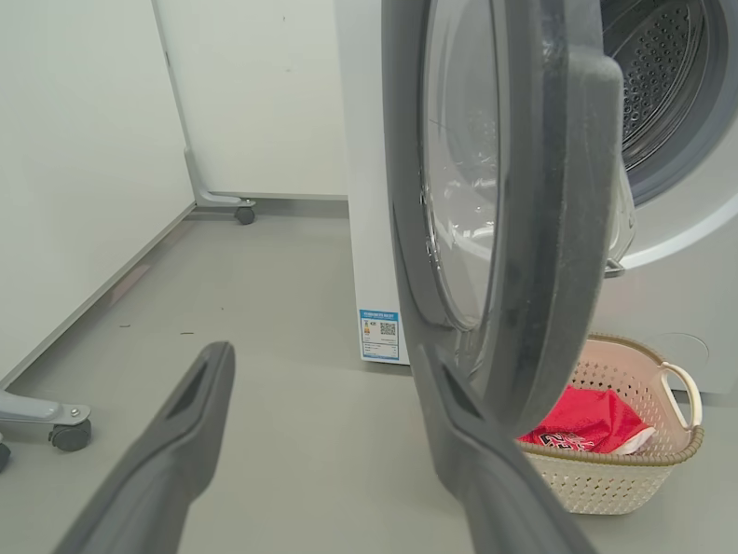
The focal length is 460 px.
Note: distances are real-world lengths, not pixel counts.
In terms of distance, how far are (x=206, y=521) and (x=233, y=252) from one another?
2.452ft

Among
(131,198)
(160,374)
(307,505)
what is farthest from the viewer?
(131,198)

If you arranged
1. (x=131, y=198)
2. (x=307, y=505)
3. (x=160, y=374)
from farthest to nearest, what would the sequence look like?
1. (x=131, y=198)
2. (x=160, y=374)
3. (x=307, y=505)

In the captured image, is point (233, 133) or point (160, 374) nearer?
point (160, 374)

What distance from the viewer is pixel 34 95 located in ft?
2.569

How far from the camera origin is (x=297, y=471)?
595 mm

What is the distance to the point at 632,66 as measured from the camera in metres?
0.513

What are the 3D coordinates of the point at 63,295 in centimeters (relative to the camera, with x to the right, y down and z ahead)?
(-61.8, 3.5, 87.6)

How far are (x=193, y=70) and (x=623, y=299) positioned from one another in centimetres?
113.2

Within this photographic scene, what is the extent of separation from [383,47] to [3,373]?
30.80 inches

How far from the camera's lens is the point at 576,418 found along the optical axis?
56.9 cm

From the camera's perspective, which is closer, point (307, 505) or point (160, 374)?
point (307, 505)

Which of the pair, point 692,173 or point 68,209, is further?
point 68,209

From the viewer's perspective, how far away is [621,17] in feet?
1.582

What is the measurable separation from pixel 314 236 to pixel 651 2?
89.1 centimetres

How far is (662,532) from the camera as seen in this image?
568mm

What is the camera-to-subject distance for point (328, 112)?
1182 millimetres

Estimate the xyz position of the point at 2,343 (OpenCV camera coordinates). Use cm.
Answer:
(-62.5, 11.2, 71.7)

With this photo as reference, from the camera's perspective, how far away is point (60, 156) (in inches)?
33.52

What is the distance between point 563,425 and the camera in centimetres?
56.5

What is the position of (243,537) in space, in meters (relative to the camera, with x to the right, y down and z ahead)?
(-0.147, 0.310, 0.509)

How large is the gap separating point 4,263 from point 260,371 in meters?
0.485

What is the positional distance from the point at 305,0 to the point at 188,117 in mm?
450
